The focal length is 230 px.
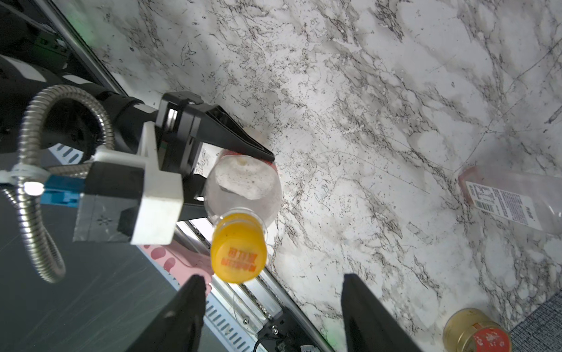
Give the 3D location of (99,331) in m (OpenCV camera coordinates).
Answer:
(-0.289, 0.229, 0.370)

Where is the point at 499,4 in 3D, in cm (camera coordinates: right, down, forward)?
(35.1, -25.6, 35.4)

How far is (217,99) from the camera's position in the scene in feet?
1.078

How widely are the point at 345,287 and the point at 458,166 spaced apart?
412 millimetres

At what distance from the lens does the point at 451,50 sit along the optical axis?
358 millimetres

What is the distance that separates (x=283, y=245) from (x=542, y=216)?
0.339 meters

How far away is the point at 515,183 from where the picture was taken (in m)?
0.319

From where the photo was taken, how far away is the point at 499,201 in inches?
13.48

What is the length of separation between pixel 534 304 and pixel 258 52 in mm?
671

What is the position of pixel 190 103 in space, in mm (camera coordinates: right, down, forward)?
(-74, -55, 181)

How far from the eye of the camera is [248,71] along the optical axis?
327 millimetres

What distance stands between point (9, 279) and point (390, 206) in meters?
0.602

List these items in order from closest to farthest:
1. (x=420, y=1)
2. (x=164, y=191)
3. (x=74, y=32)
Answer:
(x=164, y=191), (x=74, y=32), (x=420, y=1)

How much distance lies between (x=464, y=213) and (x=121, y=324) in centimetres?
60.3

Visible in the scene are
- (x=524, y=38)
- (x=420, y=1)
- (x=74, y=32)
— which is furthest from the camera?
(x=524, y=38)

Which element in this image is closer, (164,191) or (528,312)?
(164,191)

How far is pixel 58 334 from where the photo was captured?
363 millimetres

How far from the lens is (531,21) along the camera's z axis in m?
0.365

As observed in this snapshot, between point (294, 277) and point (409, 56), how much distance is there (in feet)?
1.249

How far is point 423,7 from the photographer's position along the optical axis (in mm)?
341

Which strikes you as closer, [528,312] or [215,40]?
[215,40]

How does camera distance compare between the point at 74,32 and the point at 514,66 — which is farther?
the point at 514,66

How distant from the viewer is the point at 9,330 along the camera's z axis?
355mm
